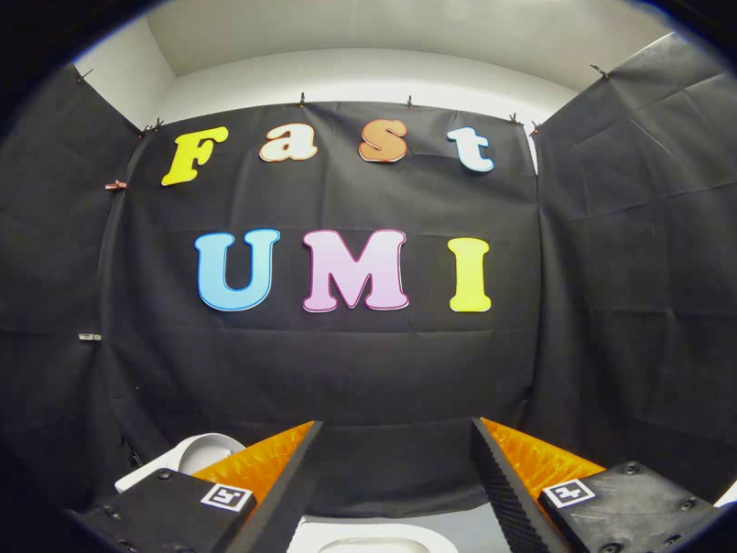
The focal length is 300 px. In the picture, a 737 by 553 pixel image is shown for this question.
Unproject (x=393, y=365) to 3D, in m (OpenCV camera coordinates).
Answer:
(0.081, 0.351, 0.970)

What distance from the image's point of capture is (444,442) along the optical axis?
958 mm

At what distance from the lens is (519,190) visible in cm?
106.1

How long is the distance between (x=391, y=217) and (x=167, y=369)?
3.597 feet

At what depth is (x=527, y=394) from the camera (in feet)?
3.238

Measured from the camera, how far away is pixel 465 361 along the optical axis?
984 mm

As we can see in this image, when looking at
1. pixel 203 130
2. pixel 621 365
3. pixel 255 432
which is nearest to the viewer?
pixel 621 365

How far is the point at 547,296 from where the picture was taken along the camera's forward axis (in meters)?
0.992

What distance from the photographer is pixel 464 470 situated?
96.0cm

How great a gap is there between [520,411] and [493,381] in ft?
0.783

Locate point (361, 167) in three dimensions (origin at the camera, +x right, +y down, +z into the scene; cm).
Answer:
(-3.8, -48.8, 107.6)

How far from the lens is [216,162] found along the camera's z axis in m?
1.014

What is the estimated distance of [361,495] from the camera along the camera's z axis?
91.2 centimetres

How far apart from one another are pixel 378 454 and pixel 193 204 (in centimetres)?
132.5

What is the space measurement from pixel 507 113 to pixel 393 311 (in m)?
1.281

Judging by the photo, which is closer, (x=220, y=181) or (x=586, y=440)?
(x=586, y=440)

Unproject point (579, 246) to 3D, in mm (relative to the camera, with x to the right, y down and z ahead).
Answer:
(707, -130, 812)

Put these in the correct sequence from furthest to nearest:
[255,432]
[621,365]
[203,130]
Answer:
1. [203,130]
2. [255,432]
3. [621,365]

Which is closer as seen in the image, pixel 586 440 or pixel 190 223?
pixel 586 440

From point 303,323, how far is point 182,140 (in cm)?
112.5

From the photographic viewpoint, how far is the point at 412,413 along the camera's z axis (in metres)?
0.959

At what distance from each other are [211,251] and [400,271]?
27.38 inches
